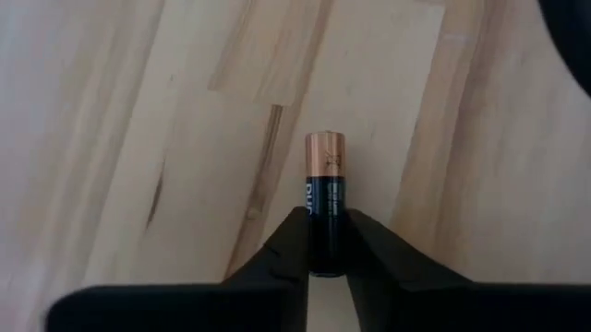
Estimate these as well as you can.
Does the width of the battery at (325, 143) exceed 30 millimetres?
no

